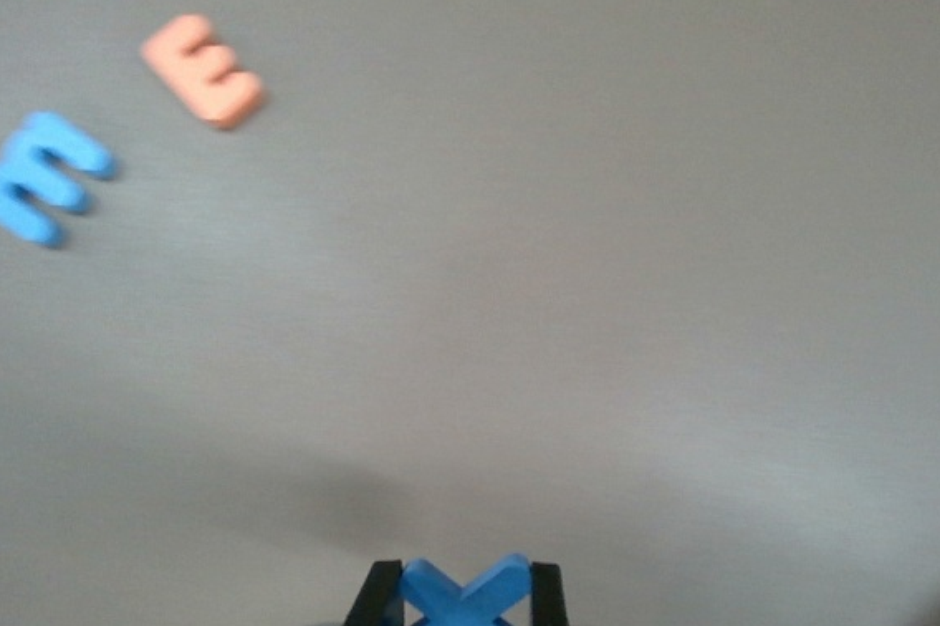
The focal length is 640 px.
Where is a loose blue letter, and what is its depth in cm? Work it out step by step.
Location: (40, 176)
Edge pixels: (6, 227), (81, 130)
Span in pixels = sqrt((81 - 6)^2 + (227 - 130)^2) = 123 px
Physical span ≈ 3.7 cm
Depth = focal length * physical span / span in pixels = 640 * 3.7 / 123 = 19.3 cm
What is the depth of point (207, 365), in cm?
21.0
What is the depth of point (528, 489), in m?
0.23
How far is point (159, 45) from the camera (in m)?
0.20
